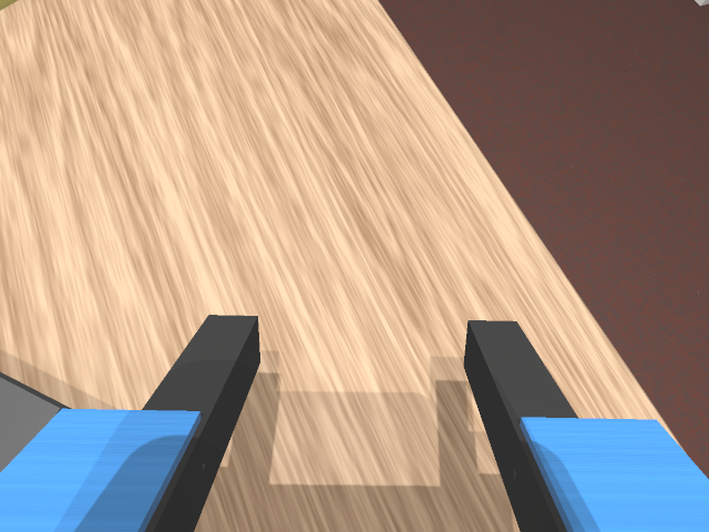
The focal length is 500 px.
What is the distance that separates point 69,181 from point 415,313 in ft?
0.430

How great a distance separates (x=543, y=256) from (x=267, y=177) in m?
0.107

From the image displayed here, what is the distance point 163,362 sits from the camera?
0.511 feet

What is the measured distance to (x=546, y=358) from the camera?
16.6 centimetres

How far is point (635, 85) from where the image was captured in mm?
1496

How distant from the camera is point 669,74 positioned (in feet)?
5.025

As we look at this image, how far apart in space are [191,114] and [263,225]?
0.059 metres

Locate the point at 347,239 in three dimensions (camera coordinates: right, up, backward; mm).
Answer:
(-2, 9, -180)

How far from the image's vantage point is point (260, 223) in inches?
7.10

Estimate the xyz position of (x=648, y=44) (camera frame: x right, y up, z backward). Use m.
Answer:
(0.947, 0.712, -1.587)

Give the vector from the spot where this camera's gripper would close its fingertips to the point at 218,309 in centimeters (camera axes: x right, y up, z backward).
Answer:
(-4.6, 0.3, -4.9)

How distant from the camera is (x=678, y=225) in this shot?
1.275 meters

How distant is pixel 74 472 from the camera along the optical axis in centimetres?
6.5

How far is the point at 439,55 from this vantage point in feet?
4.854

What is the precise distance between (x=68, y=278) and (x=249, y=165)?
7.2 centimetres

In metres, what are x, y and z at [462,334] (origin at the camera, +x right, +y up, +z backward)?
(0.036, -0.023, -0.168)

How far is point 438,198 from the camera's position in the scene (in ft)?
0.628

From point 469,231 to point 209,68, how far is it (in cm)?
12.7

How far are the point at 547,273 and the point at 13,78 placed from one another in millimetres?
218
